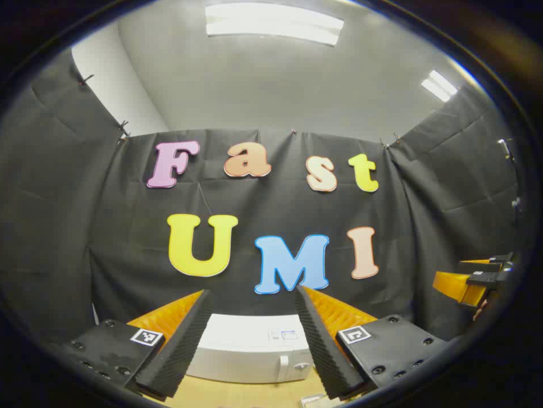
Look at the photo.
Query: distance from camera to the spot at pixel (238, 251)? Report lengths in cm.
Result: 79.1 cm.
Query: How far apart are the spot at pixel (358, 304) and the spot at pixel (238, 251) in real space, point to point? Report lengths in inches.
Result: 28.1 in.
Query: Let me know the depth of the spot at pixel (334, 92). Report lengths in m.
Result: 1.785 m.
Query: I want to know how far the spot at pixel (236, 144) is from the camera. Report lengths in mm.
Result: 1003 mm.
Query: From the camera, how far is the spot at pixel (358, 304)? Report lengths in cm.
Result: 74.0 cm.
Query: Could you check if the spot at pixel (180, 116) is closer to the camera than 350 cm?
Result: Yep.
